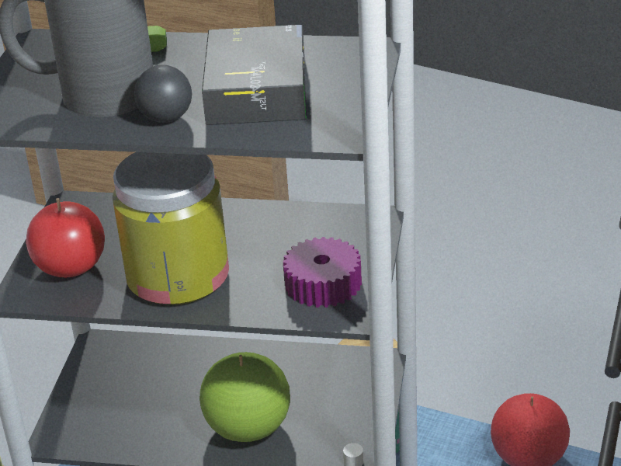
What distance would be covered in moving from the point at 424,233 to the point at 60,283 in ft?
7.023

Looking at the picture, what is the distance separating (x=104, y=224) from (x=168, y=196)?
0.555 feet

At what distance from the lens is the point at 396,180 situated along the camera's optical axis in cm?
107.3

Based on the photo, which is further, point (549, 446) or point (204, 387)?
point (549, 446)

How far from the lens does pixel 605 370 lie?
0.913 m

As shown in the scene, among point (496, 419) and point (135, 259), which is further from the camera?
point (496, 419)

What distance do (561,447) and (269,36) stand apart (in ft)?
1.710

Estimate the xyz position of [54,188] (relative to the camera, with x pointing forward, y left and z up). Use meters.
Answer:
(1.132, 0.220, 0.038)

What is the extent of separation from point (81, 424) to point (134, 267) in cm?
20.6

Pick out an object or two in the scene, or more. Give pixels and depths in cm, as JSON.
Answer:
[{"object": "ball", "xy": [163, 93], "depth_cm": 89.1}, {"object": "box", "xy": [254, 75], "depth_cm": 90.9}]

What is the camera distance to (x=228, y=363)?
107.6 centimetres

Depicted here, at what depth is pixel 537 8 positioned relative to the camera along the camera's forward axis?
3496mm

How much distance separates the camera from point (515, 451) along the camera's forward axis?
4.061 ft

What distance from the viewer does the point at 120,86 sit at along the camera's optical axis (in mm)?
920

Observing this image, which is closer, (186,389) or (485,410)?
(186,389)

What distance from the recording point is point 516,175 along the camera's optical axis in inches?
130.04

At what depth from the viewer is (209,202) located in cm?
96.5

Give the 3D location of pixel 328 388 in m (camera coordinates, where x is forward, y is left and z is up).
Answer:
(1.145, -0.016, -0.136)
